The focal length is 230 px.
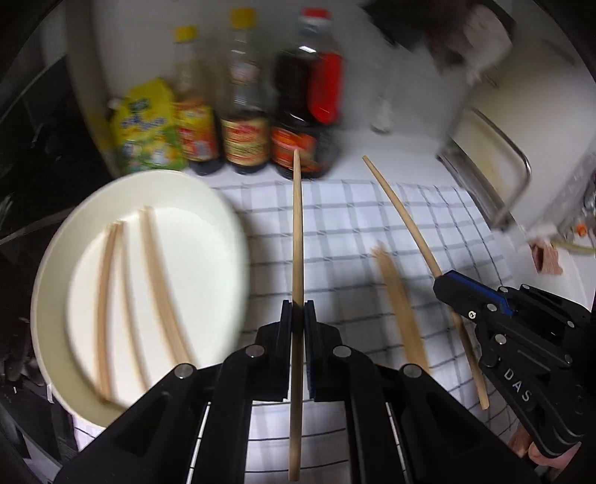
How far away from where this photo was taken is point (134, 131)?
27.1 centimetres

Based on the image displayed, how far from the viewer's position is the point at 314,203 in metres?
0.30

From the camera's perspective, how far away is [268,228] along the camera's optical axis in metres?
0.29

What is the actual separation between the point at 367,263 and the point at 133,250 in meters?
0.29

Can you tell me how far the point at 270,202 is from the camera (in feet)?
0.97

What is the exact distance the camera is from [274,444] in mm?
158

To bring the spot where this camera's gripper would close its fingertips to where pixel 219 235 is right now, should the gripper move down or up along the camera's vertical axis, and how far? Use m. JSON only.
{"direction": "up", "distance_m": 0.051}

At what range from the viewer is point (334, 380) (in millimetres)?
68

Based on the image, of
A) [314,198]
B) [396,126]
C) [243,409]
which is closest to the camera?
[243,409]

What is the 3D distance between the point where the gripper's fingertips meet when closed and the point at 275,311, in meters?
0.11

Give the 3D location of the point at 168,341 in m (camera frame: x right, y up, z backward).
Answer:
(-0.126, -0.089, -0.183)

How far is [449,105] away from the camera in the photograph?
32.2 cm

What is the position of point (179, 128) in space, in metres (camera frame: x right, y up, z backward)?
(-0.170, 0.175, -0.263)

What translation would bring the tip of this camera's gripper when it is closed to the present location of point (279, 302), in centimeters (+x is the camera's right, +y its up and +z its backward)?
(-1.8, -2.2, -10.8)

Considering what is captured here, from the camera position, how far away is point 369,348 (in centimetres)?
21.7

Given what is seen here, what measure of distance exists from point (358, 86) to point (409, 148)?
0.18 m

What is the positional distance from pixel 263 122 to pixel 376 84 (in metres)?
0.21

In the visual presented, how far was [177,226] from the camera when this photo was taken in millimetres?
254

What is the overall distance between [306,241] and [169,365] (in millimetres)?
210

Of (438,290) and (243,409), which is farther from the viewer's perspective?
(438,290)

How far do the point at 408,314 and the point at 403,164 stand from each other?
303 millimetres

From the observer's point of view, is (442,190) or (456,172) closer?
(442,190)

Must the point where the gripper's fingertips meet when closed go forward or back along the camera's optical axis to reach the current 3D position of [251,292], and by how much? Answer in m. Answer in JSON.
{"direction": "forward", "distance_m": 0.112}

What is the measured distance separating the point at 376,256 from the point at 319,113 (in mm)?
195

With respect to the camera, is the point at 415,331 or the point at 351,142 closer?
the point at 415,331

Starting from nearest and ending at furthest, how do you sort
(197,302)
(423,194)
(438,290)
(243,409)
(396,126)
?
1. (243,409)
2. (438,290)
3. (197,302)
4. (423,194)
5. (396,126)

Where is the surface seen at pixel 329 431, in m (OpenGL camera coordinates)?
(0.031, -0.176, -0.168)
